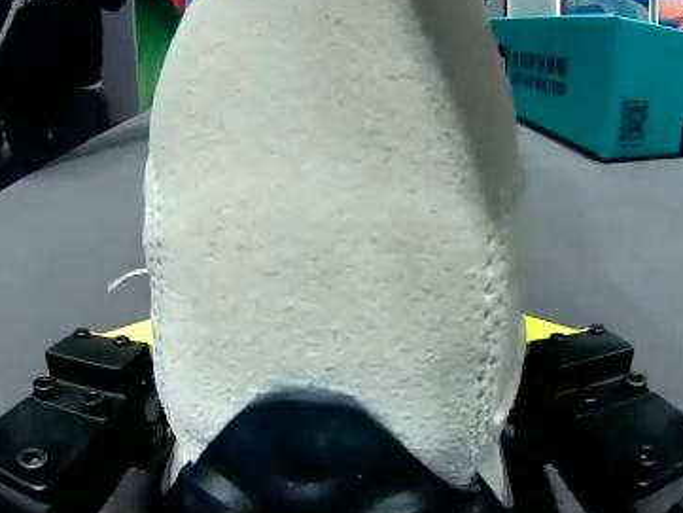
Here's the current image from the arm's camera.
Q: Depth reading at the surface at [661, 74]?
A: 10.8in
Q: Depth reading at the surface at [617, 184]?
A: 10.9in
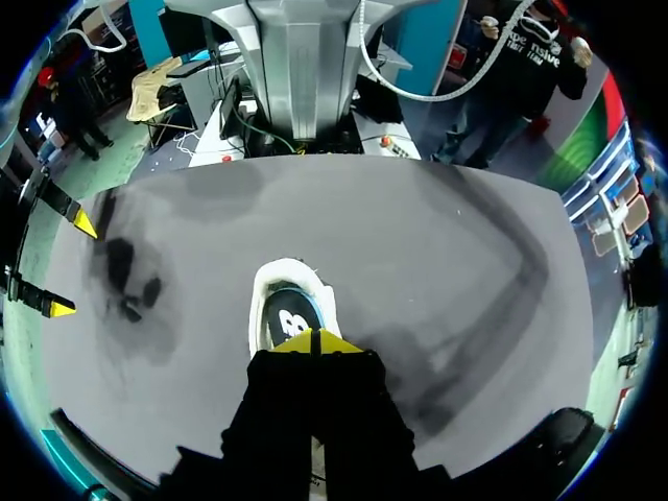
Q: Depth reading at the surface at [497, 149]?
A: 34.6in
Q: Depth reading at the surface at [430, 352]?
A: 9.7in
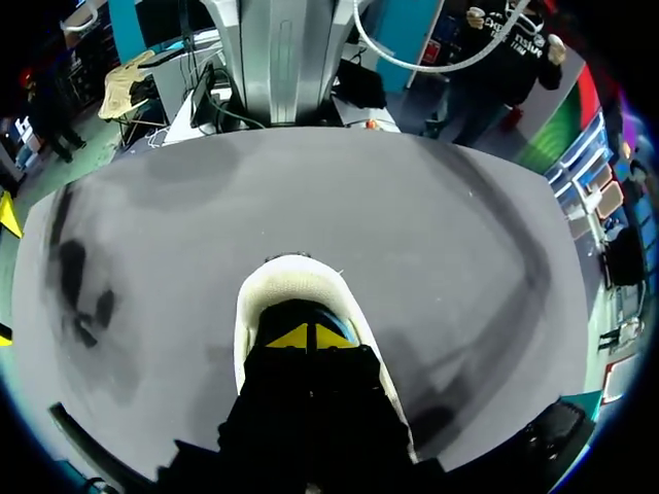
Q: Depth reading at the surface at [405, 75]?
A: 64.4in
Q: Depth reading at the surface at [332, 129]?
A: 11.4in
